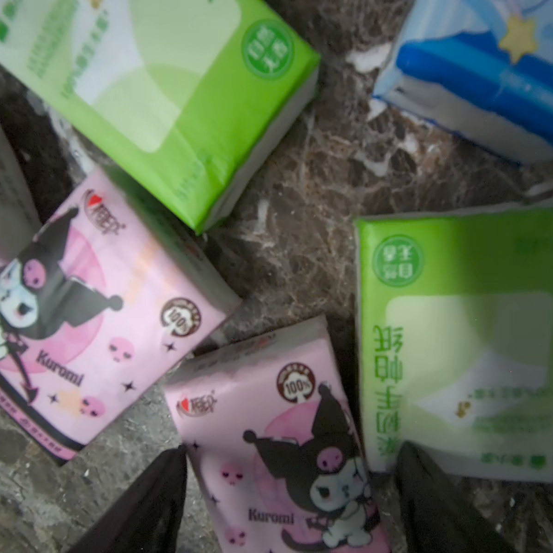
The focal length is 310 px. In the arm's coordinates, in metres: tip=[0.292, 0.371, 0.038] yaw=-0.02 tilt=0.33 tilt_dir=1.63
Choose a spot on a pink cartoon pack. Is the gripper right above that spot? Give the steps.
Pink cartoon pack: at (255, 478)
Where the gripper would land: (289, 459)
Error right in the picture ≈ -0.010 m
Error up in the picture ≈ -0.003 m
Picture right, in the arm's axes = (cos(yaw), sin(yaw)) = (cos(-0.02), sin(-0.02)) = (1.000, -0.020)
Picture up, in the arm's axes = (-sin(yaw), cos(yaw)) = (0.020, 1.000)
Move = error right × picture right + error up × picture up = -0.010 × (1.000, -0.020) + (-0.003) × (0.020, 1.000) = (-0.010, -0.003) m
New position = tip + move = (0.292, 0.371) + (-0.010, -0.003) = (0.282, 0.368) m
Distance to move = √((-0.010)² + (-0.003)²) = 0.010 m
Lined up (within 0.02 m)? 0.010 < 0.02, so yes
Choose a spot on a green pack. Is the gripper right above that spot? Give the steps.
Green pack: at (456, 344)
Where the gripper would land: (289, 459)
Error right in the picture ≈ 0.043 m
Error up in the picture ≈ 0.037 m
Picture right, in the arm's axes = (cos(yaw), sin(yaw)) = (cos(-0.02), sin(-0.02)) = (1.000, -0.020)
Picture up, in the arm's axes = (-sin(yaw), cos(yaw)) = (0.020, 1.000)
Move = error right × picture right + error up × picture up = 0.043 × (1.000, -0.020) + 0.037 × (0.020, 1.000) = (0.044, 0.036) m
New position = tip + move = (0.292, 0.371) + (0.044, 0.036) = (0.336, 0.407) m
Distance to move = √(0.044² + 0.036²) = 0.057 m
Lined up (within 0.02 m)? 0.057 ≥ 0.02, so no
